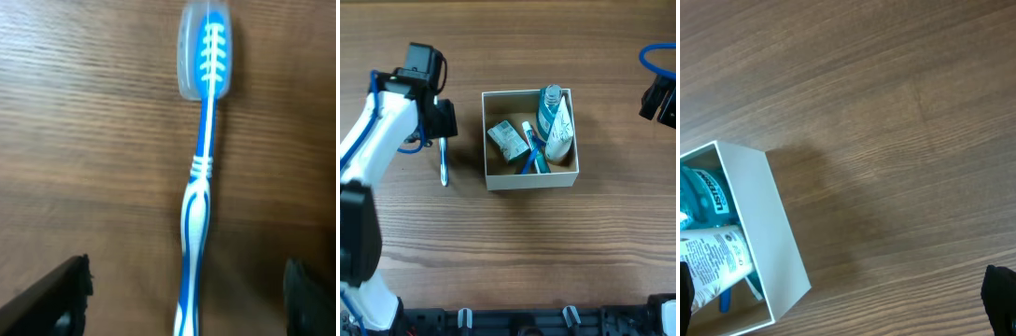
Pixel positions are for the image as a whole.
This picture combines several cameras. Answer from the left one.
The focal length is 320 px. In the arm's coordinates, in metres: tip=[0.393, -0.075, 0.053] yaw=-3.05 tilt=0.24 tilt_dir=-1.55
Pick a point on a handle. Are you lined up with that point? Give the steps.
Handle: pixel (198, 228)
Where the gripper would land: (185, 211)
Gap right in the image ~ 0.006 m
Gap up in the image ~ -0.008 m
Image right, in the arm's axes = (cos(yaw), sin(yaw)) = (cos(-3.05), sin(-3.05)) = (-0.996, -0.091)
Image up, in the arm's axes = (-sin(yaw), cos(yaw)) = (0.091, -0.996)
Move = gap right * image right + gap up * image up = 0.006 * (-0.996, -0.091) + (-0.008) * (0.091, -0.996) = (-0.007, 0.007) m
Goal = tip + move = (0.393, -0.075) + (-0.007, 0.007) = (0.386, -0.068) m
Distance to move = sqrt((-0.007)**2 + 0.007**2) = 0.010 m
Lined up (within 0.02 m)? 0.010 < 0.02, so yes
